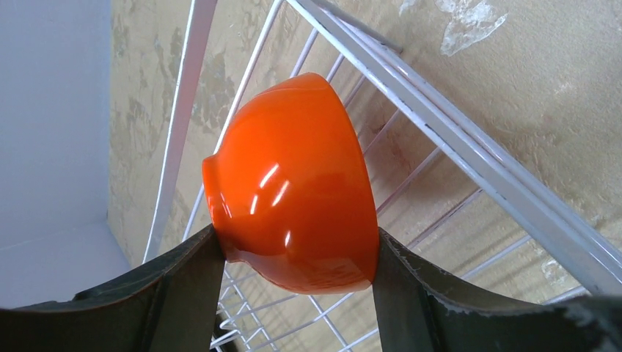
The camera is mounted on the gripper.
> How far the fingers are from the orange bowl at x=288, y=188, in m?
0.043
